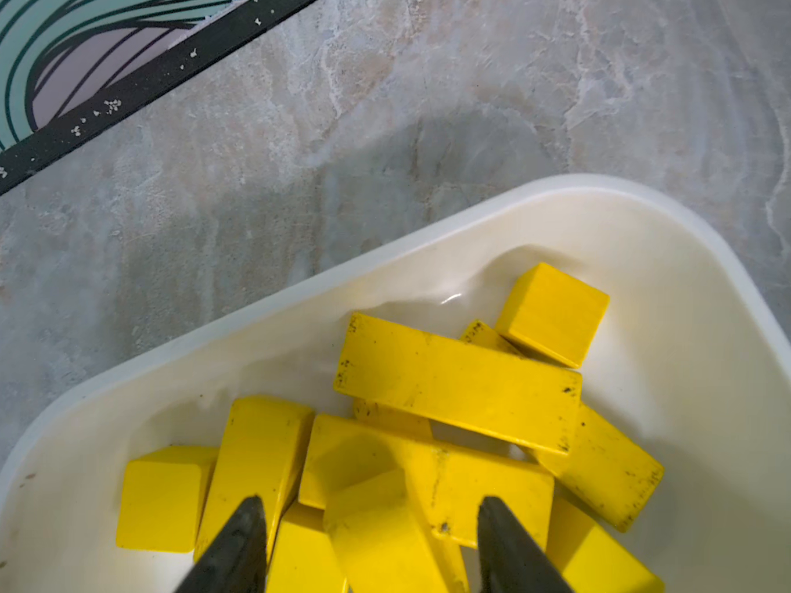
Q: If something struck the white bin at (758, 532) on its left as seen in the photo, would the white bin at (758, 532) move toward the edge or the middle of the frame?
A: the edge
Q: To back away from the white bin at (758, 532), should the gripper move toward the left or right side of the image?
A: left
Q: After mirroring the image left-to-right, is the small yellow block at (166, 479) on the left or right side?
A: right
